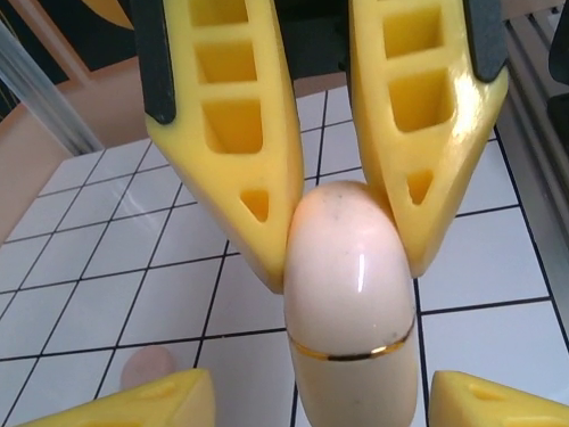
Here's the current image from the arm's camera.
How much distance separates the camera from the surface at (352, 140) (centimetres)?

approximately 55.2 centimetres

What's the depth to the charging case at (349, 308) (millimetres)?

approximately 68 millimetres

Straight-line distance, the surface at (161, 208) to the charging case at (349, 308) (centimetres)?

approximately 56.4 centimetres

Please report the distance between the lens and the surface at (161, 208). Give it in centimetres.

approximately 60.5 centimetres

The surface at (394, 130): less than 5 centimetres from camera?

no

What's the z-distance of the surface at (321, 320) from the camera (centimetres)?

approximately 7.0 centimetres

